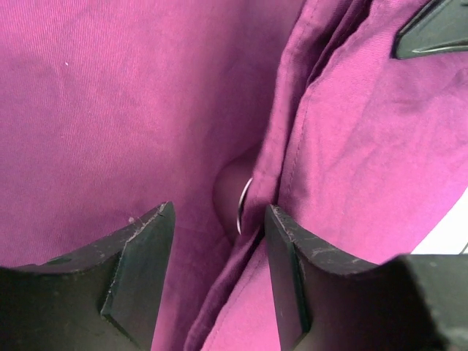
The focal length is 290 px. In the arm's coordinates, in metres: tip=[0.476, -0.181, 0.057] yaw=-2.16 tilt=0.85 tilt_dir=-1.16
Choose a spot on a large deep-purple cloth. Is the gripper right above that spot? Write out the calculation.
Large deep-purple cloth: at (130, 99)
Spot straight below the gripper: (191, 196)
Offset right in the picture ≈ -0.033 m
Offset up in the picture ≈ 0.057 m
Picture right, in the arm's axes = (cos(yaw), sin(yaw)) = (cos(-2.16), sin(-2.16)) = (-0.556, -0.831)
Picture up, in the arm's axes = (-sin(yaw), cos(yaw)) = (0.831, -0.556)
Move = offset right × picture right + offset up × picture up = -0.033 × (-0.556, -0.831) + 0.057 × (0.831, -0.556) = (0.066, -0.004) m
Target = tip + move = (0.476, -0.181) + (0.066, -0.004) = (0.542, -0.185) m
Distance to move = √(0.066² + (-0.004)²) = 0.066 m
Lined up (within 0.02 m)? 0.066 ≥ 0.02, so no
